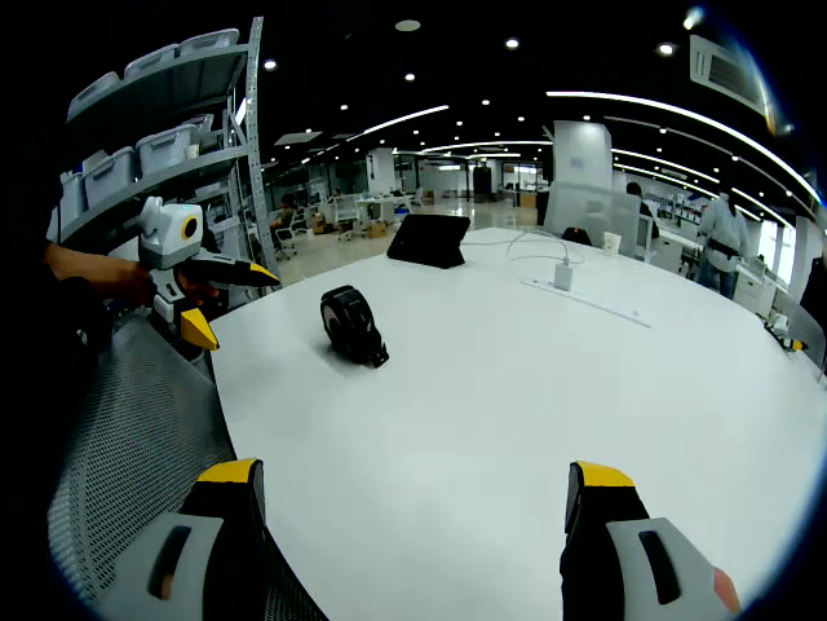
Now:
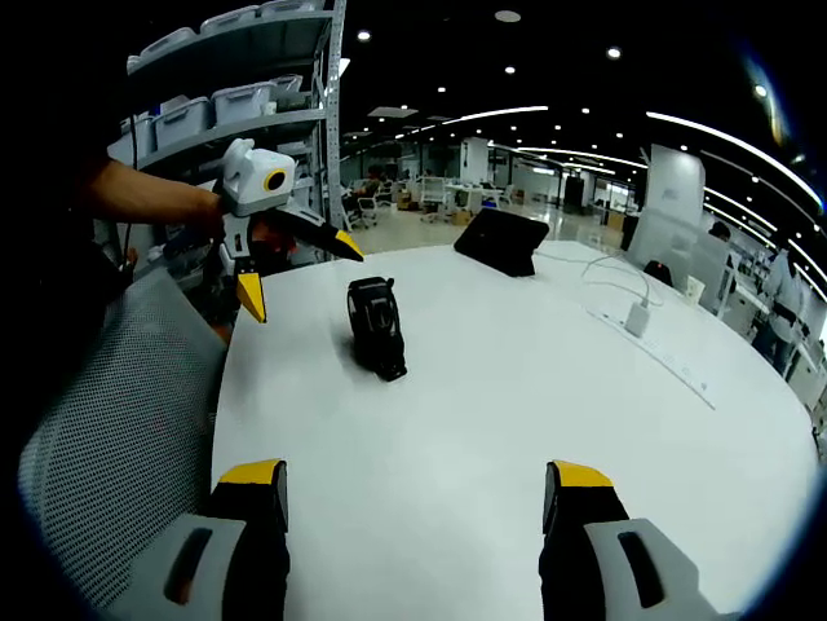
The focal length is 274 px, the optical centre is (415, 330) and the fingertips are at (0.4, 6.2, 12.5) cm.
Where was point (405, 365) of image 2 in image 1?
[386, 352]
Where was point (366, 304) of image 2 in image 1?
[344, 308]
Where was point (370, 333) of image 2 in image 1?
[352, 330]
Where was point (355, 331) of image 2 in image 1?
[333, 336]
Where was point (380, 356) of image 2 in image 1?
[365, 348]
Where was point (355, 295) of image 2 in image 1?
[332, 303]
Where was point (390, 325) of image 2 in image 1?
[368, 321]
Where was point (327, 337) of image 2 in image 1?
[305, 348]
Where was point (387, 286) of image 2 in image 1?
[356, 289]
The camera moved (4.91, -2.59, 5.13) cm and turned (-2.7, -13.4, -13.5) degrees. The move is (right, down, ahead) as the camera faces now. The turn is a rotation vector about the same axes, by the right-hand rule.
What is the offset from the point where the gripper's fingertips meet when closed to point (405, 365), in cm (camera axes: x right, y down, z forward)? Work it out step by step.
In image 1: (386, 352)
Lens distortion: small
Without the rotation = (386, 352) rotated by (2.7, 13.4, 13.5) degrees = (447, 339)
Shift in x = 447 - 405 = 42 px
Pixels from centre = 447 - 415 = 32 px
Depth = (focal length * move right - pixels from centre * move ahead) / shift = (274 * 4.91 - 32 * 5.13) / 42 = (1345.34 - 164.16) / 42 = 1181.18 / 42 = 28.1 cm
Right of the camera = (x - centre x) * depth / focal length = (405 - 415) * 28.1 / 274 = -1.0 cm
Down from the camera = (y - centre y) * depth / focal length = (365 - 330) * 28.1 / 274 = 3.6 cm
From the fingertips = (right, down, depth) - fingertips = (-1.0, 3.6, 28.1) - (0.4, 6.2, 12.5) = (-1.4, -2.6, 15.6) cm
Between the fingers? no
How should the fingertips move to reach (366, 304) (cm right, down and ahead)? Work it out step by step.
In image 1: (344, 308)
Lens distortion: small
Without the rotation = (344, 308) rotated by (2.7, 13.4, 13.5) degrees = (417, 288)
Shift in x = 417 - 366 = 51 px
Pixels from centre = 417 - 415 = 2 px
Depth = (focal length * move right - pixels from centre * move ahead) / shift = (274 * 4.91 - 2 * 5.13) / 51 = (1345.34 - 10.26) / 51 = 1335.08 / 51 = 26.2 cm
Right of the camera = (x - centre x) * depth / focal length = (366 - 415) * 26.2 / 274 = -4.7 cm
Down from the camera = (y - centre y) * depth / focal length = (304 - 330) * 26.2 / 274 = -2.5 cm
From the fingertips = (right, down, depth) - fingertips = (-4.7, -2.5, 26.2) - (0.4, 6.2, 12.5) = (-5.1, -8.7, 13.7) cm
Between the fingers? no
